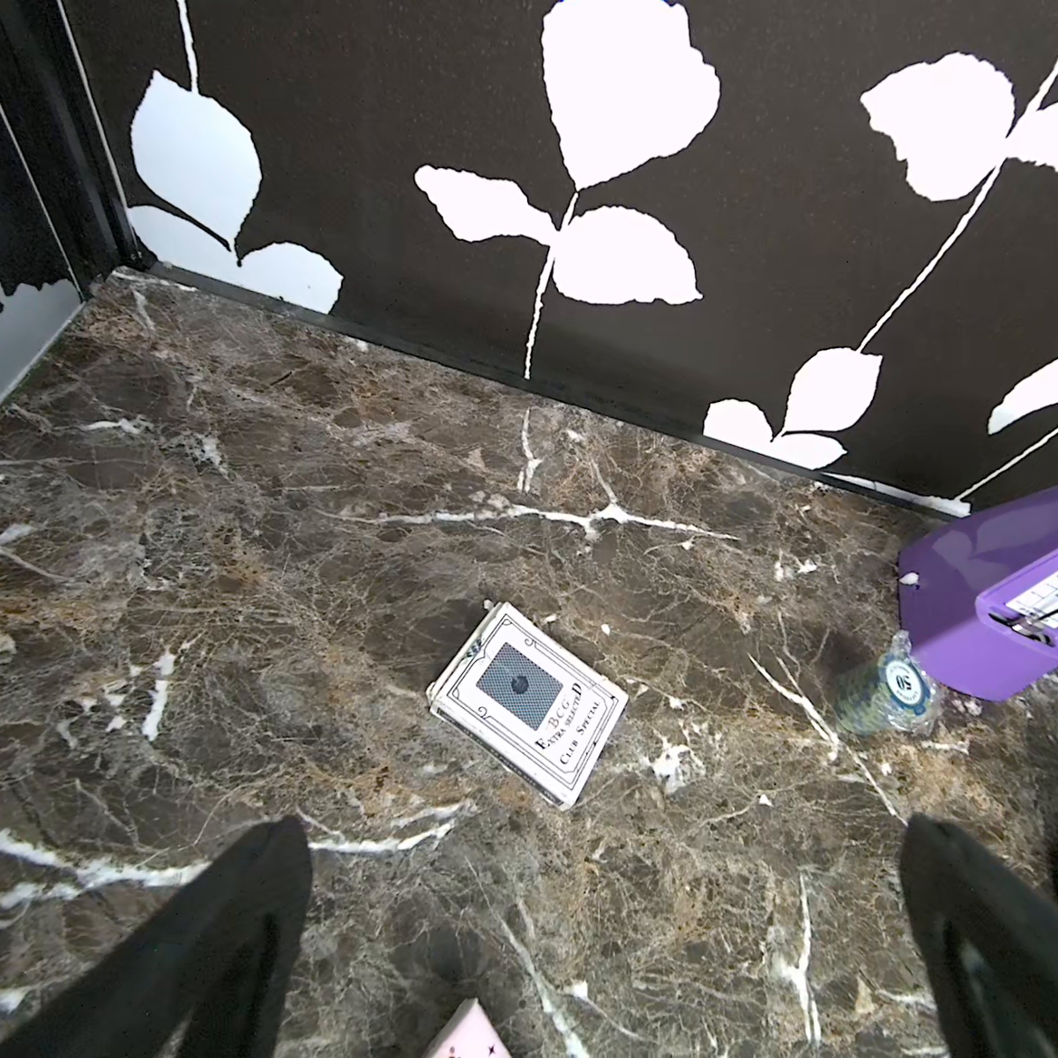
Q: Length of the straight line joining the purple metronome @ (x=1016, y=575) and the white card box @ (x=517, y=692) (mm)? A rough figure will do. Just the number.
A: 337
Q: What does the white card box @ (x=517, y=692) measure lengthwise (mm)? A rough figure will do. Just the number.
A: 91
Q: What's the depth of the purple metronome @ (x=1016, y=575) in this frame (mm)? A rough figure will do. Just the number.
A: 401
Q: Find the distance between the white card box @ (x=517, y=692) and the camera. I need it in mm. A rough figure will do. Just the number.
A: 322
